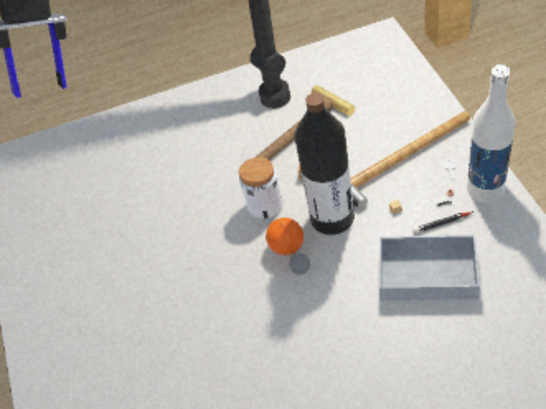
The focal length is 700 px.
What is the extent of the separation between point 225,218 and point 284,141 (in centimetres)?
21.8

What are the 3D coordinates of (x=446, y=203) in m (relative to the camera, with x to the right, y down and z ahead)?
(0.343, -0.003, 1.365)

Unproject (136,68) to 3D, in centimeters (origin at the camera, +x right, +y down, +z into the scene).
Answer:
(-51.8, -52.3, 287.5)

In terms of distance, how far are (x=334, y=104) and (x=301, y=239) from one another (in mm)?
387

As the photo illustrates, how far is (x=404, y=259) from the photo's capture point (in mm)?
1298

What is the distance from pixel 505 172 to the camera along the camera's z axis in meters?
1.302

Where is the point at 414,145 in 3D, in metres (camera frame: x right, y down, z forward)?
(0.295, -0.123, 1.448)

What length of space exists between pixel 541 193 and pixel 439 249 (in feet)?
3.446

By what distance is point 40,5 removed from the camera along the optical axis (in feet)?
3.853

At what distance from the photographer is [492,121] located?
47.37 inches

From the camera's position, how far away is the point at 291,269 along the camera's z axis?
1305 mm

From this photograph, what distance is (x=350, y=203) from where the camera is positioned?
1330 mm

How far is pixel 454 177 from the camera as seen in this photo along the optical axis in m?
1.405

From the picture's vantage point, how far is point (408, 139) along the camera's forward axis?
1495mm

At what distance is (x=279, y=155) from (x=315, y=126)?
0.354 meters

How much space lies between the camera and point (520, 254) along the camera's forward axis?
4.155ft

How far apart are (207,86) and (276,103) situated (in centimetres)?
19.2
